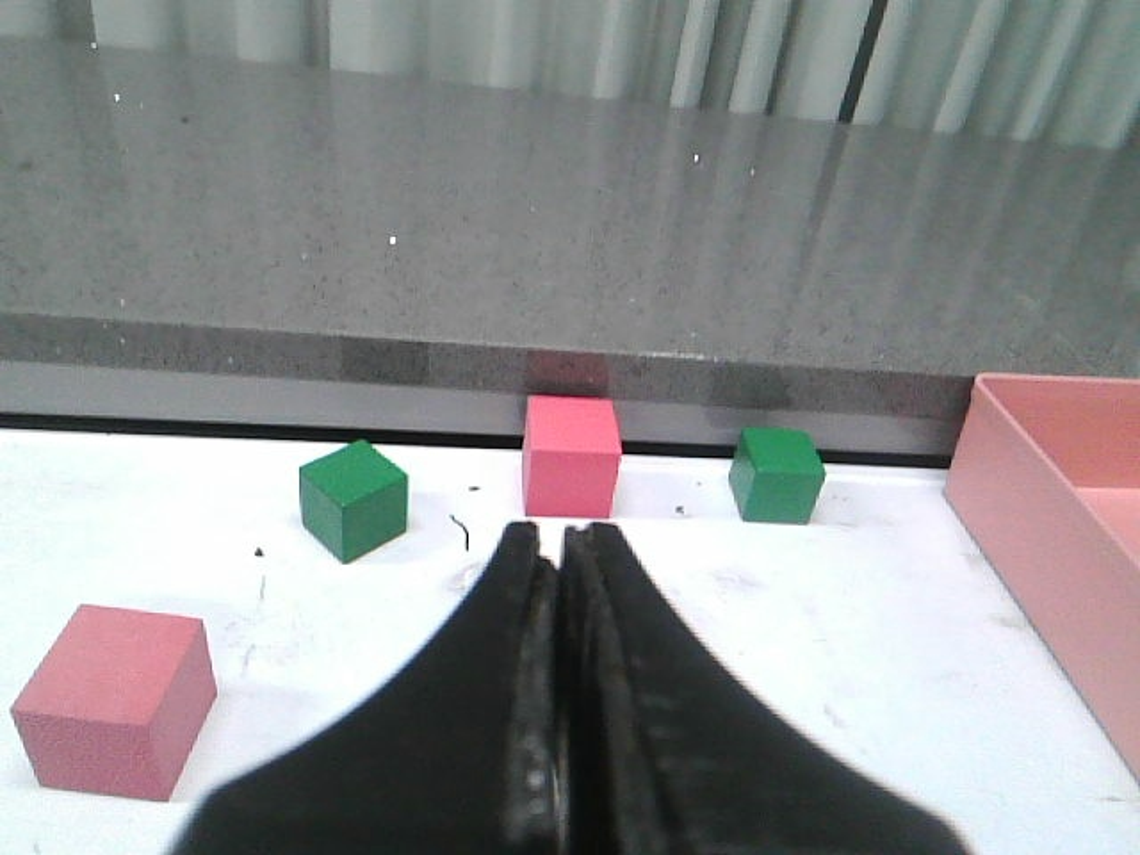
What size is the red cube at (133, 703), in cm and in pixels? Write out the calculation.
Real size ≈ 8.1 cm
Edges: (24, 690), (205, 712)
Size in the image = sqrt((205 - 24)^2 + (712 - 690)^2) = 182 px
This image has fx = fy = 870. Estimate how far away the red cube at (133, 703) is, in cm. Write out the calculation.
Distance from the camera = focal length * real size / size in the image = 870 * 8.1 / 182 = 38.7 cm
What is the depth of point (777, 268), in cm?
74.8
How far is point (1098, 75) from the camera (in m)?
1.210
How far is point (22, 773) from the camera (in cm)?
40.6
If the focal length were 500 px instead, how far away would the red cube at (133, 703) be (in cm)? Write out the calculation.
Distance from the camera = focal length * real size / size in the image = 500 * 8.1 / 182 = 22.3 cm
